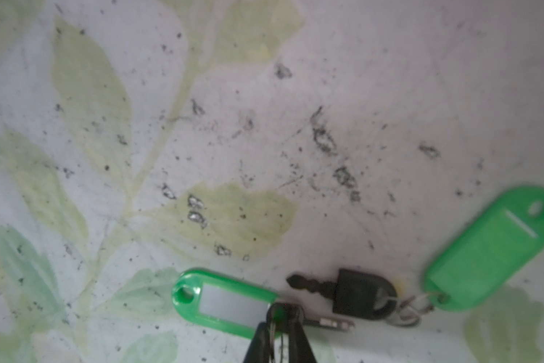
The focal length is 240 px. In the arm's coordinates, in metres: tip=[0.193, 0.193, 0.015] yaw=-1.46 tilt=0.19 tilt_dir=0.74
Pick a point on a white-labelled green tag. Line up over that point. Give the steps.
White-labelled green tag: at (227, 305)
Going straight down, the gripper lands at: (281, 325)
Offset right in the image ≈ -0.023 m
Offset up in the image ≈ 0.006 m
Image right, in the arm's axes = (cos(yaw), sin(yaw)) = (cos(-1.46), sin(-1.46)) = (0.111, -0.994)
Image up, in the arm's axes = (-sin(yaw), cos(yaw)) = (0.994, 0.111)
Move = offset right * image right + offset up * image up = -0.023 * (0.111, -0.994) + 0.006 * (0.994, 0.111) = (0.003, 0.024) m
Goal = tip + move = (0.193, 0.193) + (0.003, 0.024) = (0.196, 0.217) m
Length of the move = sqrt(0.003^2 + 0.024^2) = 0.024 m
Lined up to begin with (within 0.02 m)? 0.024 >= 0.02, so no
